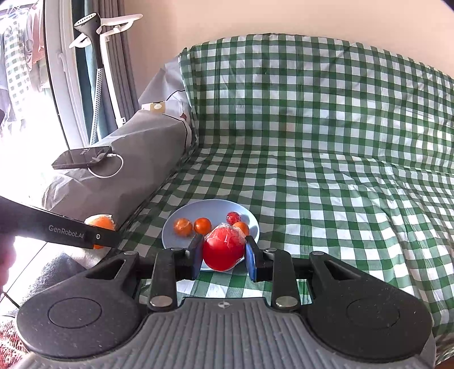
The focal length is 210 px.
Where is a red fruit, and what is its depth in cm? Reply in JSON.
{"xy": [224, 245], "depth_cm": 12.3}
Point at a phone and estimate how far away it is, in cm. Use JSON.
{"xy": [78, 158], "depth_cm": 40.9}
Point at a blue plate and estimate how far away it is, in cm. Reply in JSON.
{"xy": [215, 209], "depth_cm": 49.1}
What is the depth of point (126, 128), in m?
0.558
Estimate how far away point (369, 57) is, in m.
0.518
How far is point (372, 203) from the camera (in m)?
0.473
